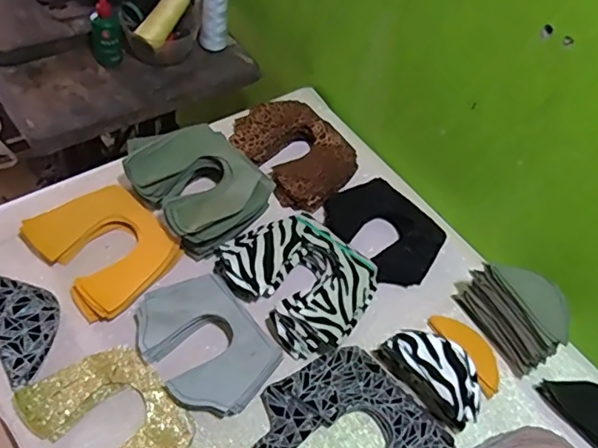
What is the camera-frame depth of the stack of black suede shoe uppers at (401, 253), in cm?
72.9
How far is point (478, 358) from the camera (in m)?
0.660
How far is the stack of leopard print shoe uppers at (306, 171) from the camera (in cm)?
78.8
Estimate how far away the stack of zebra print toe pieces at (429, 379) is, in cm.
60.8
